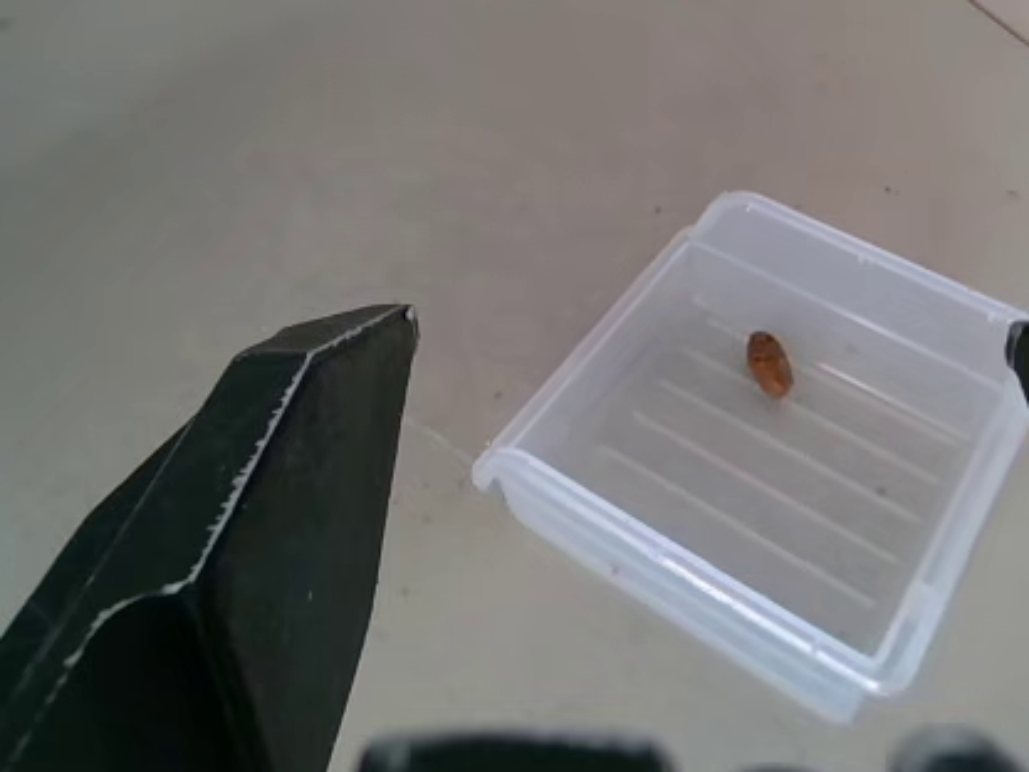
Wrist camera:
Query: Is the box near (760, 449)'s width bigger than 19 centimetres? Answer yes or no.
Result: No
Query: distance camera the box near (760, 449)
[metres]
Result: 0.266
